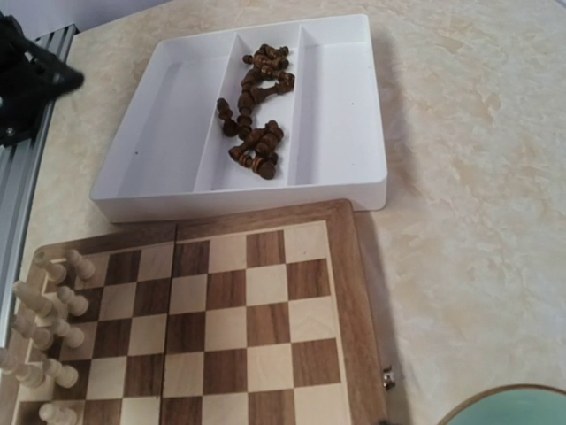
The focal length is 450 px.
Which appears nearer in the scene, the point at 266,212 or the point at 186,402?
the point at 186,402

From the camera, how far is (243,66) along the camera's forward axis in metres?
0.53

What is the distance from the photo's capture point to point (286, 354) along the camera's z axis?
28.6cm

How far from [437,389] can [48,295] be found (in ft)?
1.02

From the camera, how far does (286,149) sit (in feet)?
1.42

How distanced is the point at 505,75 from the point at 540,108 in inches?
2.40

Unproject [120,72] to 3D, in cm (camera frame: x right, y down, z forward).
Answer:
(-22.1, -19.7, 59.7)

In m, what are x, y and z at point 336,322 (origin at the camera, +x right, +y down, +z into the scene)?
(0.038, 0.073, 0.293)

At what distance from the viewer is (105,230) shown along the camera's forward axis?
1.366ft

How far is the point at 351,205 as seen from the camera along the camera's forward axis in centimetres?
35.0

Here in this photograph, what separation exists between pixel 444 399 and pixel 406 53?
15.20 inches

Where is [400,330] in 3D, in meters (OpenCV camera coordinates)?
(0.085, 0.083, 0.306)

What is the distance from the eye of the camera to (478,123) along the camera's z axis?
41.3 cm

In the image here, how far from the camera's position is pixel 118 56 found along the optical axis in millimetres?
630

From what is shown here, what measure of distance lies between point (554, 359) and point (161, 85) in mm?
504

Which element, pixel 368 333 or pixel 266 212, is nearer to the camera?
pixel 368 333

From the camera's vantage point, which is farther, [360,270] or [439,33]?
[439,33]

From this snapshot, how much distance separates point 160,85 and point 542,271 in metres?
0.47

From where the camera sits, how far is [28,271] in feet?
1.32

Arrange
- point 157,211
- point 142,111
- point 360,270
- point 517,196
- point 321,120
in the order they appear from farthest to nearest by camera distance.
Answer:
point 142,111
point 321,120
point 157,211
point 517,196
point 360,270

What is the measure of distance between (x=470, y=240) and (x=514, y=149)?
0.11 meters

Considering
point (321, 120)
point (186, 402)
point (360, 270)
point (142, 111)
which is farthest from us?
point (142, 111)

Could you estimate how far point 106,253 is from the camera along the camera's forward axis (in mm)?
365
